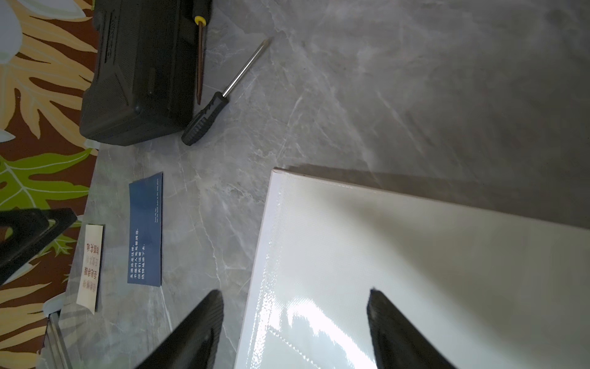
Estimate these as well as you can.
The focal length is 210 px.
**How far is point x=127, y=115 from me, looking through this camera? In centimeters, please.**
23.0 centimetres.

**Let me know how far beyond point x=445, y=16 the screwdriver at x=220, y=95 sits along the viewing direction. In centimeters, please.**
The screwdriver at x=220, y=95 sits 9.3 centimetres further back.

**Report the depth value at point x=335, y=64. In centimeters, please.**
That's 17.1 centimetres.

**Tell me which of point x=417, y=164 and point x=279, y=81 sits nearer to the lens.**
Point x=417, y=164, it seems.

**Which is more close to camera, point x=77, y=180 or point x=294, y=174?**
It's point x=294, y=174.

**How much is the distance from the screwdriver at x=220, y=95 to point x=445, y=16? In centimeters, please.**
I get 20.2 centimetres.

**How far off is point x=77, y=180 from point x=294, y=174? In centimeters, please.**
Straight line: 58.0 centimetres.

